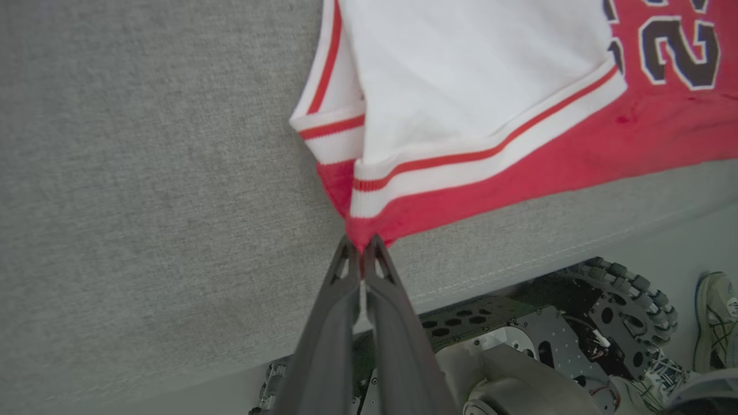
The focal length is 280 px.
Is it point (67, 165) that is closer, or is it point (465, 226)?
point (67, 165)

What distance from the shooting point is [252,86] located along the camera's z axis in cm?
11.3

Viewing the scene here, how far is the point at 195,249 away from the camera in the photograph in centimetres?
11.2

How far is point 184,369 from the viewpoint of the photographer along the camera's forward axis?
0.122 metres

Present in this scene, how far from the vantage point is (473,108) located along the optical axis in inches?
4.94

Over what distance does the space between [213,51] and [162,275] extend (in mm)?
91

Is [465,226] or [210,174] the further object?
[465,226]

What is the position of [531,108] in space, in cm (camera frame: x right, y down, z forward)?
(7.8, -5.4, 13.2)

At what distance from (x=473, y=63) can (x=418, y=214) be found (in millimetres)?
72

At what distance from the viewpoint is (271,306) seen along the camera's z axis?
128mm

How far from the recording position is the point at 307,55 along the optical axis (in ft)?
0.385

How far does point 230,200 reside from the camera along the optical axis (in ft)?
0.372

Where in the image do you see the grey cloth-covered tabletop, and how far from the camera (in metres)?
(145, 173), 0.105 metres

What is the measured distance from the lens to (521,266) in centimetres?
16.7

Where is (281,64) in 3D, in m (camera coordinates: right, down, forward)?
(-0.036, -0.065, 0.115)

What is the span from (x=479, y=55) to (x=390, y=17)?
4.3 cm

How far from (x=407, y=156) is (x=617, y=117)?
12.9 centimetres

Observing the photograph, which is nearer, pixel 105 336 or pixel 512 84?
pixel 105 336
